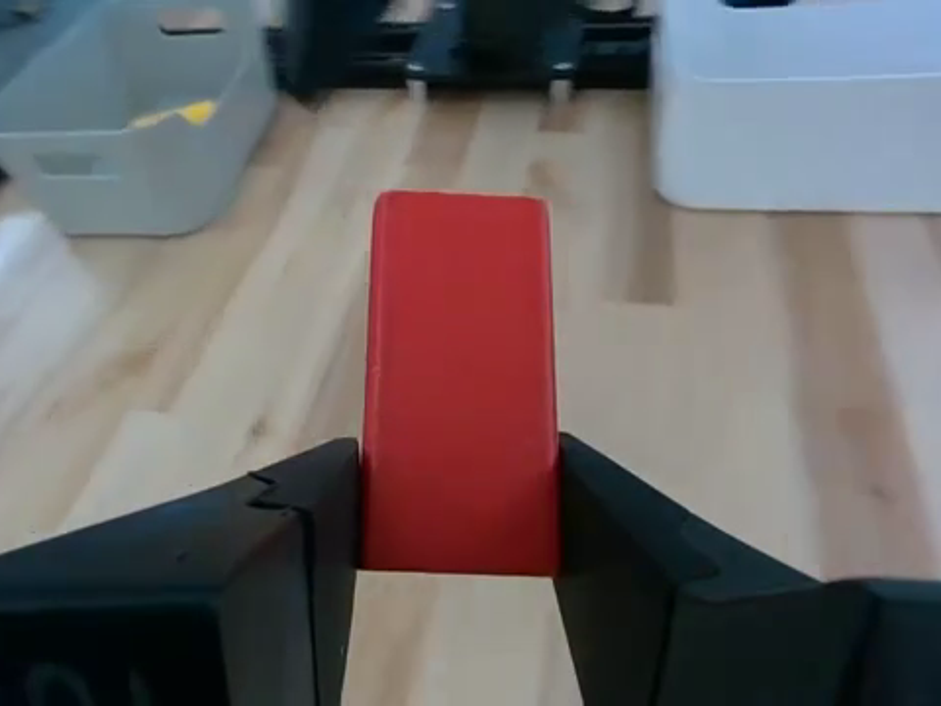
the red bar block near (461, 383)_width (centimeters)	3.0
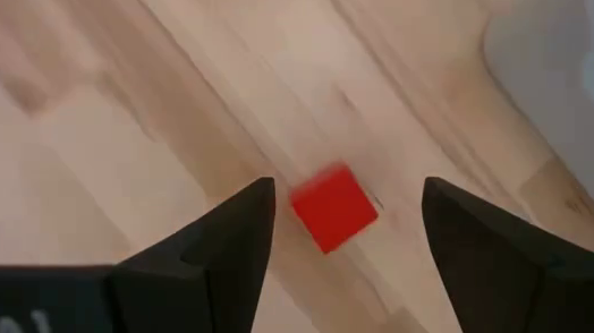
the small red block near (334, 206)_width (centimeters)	3.2
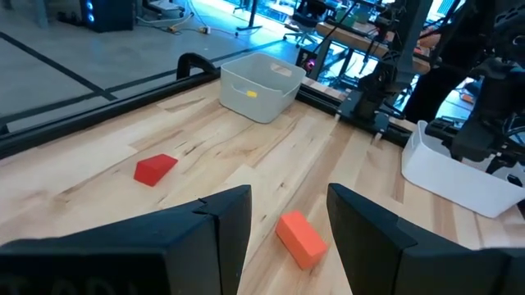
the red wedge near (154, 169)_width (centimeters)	3.4
